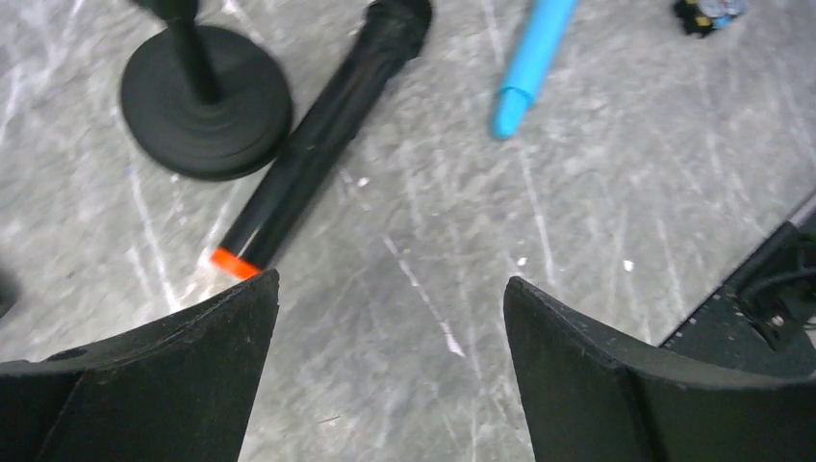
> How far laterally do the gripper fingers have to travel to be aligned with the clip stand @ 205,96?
4.9 in left
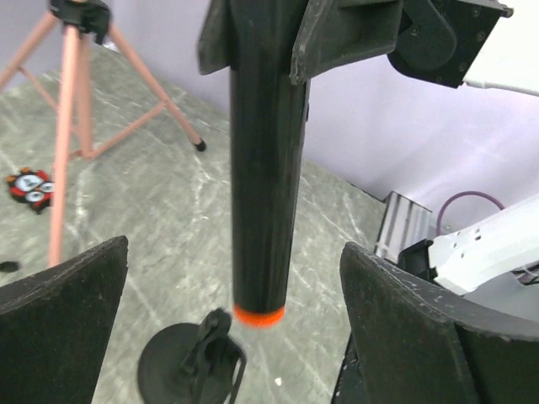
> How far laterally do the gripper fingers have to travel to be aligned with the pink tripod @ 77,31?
6.9 in left
